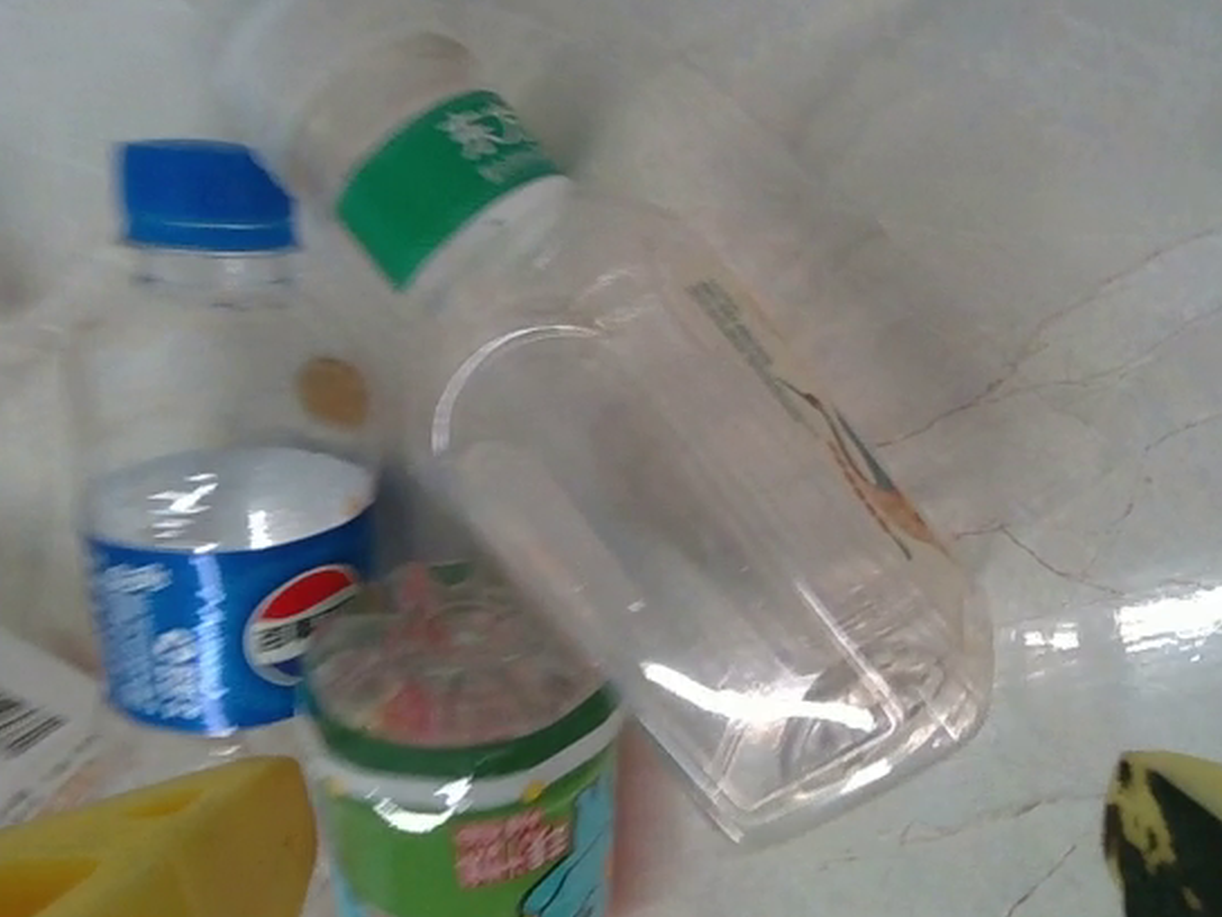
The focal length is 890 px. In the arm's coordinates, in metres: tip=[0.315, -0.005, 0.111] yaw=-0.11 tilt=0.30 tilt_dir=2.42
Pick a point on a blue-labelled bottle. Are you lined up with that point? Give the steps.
Blue-labelled bottle: pixel (221, 556)
Where the gripper would land: (779, 613)
Error right in the picture ≈ -0.108 m
Error up in the picture ≈ -0.003 m
Picture right, in the arm's axes = (cos(yaw), sin(yaw)) = (cos(-0.11), sin(-0.11)) = (0.994, -0.110)
Picture up, in the arm's axes = (-sin(yaw), cos(yaw)) = (0.110, 0.994)
Move = error right × picture right + error up × picture up = -0.108 × (0.994, -0.110) + (-0.003) × (0.110, 0.994) = (-0.108, 0.009) m
New position = tip + move = (0.315, -0.005) + (-0.108, 0.009) = (0.207, 0.004) m
Length of the move = √((-0.108)² + 0.009²) = 0.108 m
Lined up (within 0.02 m)? 0.108 ≥ 0.02, so no
